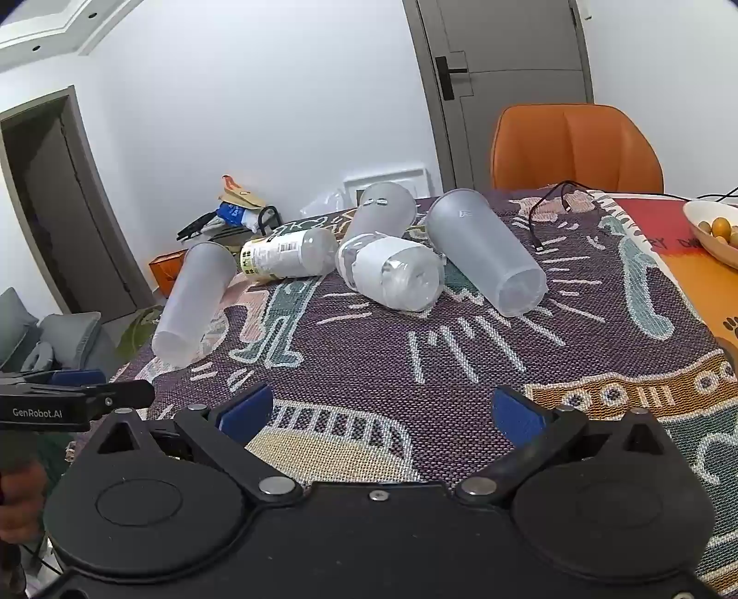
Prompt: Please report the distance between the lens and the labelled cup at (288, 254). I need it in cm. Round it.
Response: 42 cm

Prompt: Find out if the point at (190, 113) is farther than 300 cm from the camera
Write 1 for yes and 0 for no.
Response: 0

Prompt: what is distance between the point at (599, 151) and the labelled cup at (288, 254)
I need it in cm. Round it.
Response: 79 cm

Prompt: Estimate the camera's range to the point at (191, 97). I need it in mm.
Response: 1606 mm

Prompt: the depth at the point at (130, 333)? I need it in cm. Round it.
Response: 213 cm

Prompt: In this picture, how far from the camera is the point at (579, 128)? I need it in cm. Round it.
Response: 69 cm

